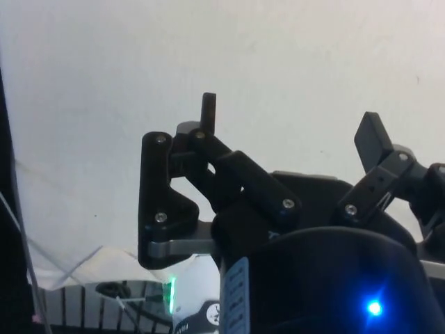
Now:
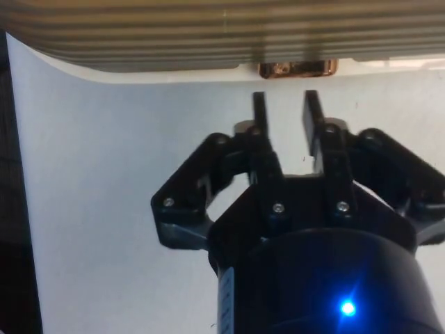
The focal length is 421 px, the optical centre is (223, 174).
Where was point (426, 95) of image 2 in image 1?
out of view
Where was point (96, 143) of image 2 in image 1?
out of view
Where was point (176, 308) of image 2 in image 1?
[139, 123]
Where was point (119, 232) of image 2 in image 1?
[85, 46]
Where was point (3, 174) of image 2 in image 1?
out of view
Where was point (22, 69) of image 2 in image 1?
out of view
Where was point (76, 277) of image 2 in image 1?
[44, 91]
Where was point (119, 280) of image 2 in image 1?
[86, 94]
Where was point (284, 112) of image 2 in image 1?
out of view
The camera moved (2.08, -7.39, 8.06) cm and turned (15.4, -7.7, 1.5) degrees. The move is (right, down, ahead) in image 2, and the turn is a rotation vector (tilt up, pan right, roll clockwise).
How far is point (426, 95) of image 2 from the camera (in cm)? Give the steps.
Match in image 1: out of view, so can't triangulate
Estimated depth ~ 39.2 cm
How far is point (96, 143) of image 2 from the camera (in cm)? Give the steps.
Match in image 1: out of view, so can't triangulate
Estimated depth ~ 44.4 cm
